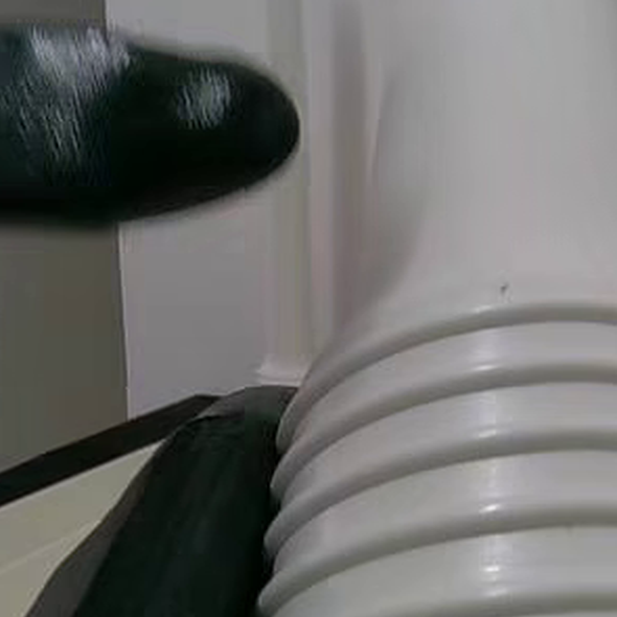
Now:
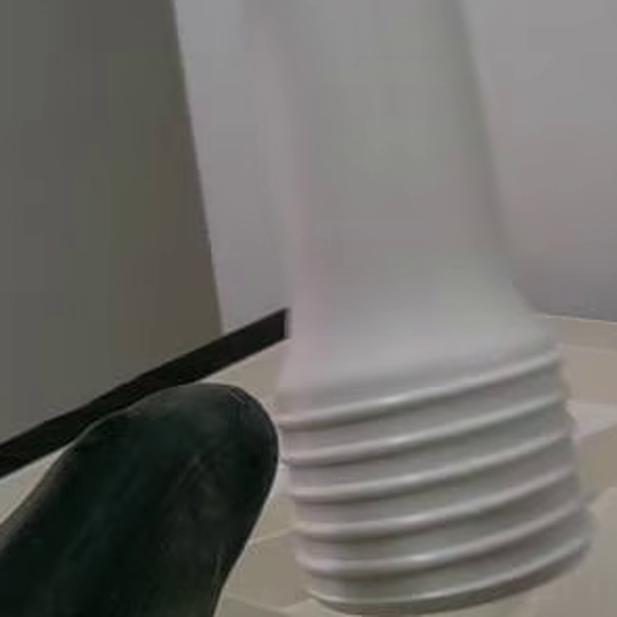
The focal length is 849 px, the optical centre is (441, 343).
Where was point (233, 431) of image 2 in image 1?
on the gripper
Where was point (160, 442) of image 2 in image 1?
on the gripper
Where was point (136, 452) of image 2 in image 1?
on the gripper
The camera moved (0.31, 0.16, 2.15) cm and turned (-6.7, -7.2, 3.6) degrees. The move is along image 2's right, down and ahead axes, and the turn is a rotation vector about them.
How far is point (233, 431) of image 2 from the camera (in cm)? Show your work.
In image 1: it moves with the camera, so can't triangulate
Depth by eye ≈ 8.8 cm
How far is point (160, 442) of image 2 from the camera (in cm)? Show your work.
In image 1: it moves with the camera, so can't triangulate
Depth by eye ≈ 7.6 cm
